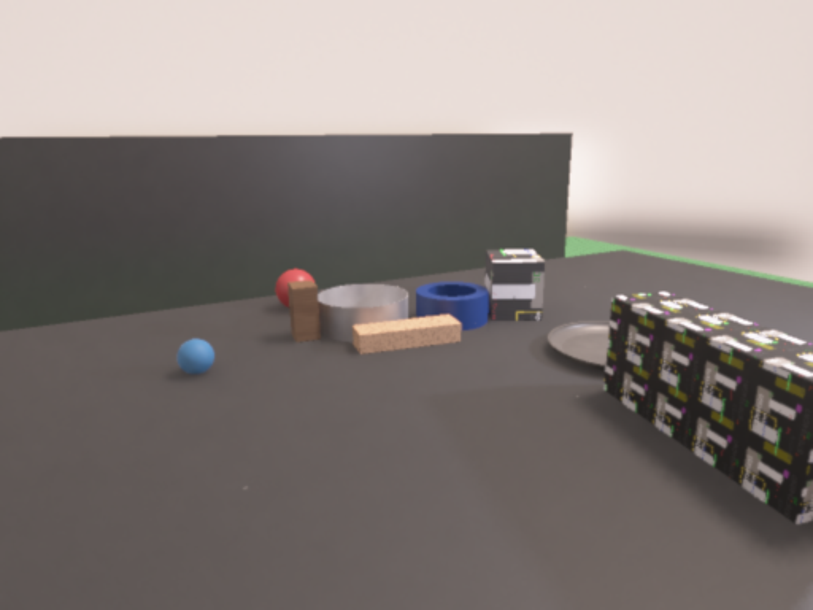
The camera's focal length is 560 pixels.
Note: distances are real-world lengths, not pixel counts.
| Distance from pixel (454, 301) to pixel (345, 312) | 16.1 centimetres |
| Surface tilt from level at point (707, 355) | 90 degrees |
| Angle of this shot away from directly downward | 74 degrees |
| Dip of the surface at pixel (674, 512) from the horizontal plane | 0 degrees |
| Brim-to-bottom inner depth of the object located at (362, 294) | 4.9 centimetres |
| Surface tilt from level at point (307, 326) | 90 degrees |
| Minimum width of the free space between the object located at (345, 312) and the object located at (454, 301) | 1.6 centimetres |
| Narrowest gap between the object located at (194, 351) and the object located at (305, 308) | 12.4 centimetres |
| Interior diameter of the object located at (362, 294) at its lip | 13.4 centimetres |
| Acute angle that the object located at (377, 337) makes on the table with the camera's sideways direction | 18 degrees |
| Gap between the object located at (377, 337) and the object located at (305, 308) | 5.3 centimetres |
